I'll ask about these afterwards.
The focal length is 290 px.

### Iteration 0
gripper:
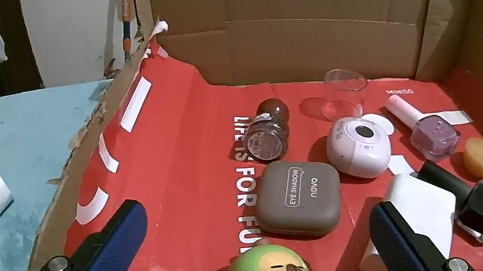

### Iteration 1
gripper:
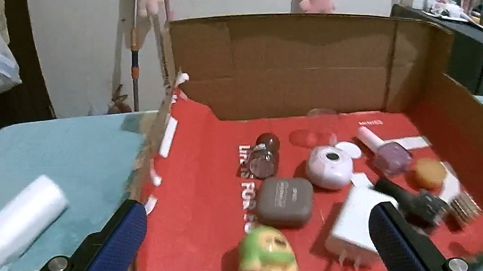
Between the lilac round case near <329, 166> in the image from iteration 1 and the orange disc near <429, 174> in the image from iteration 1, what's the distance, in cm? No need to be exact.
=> Best guess: 11 centimeters.
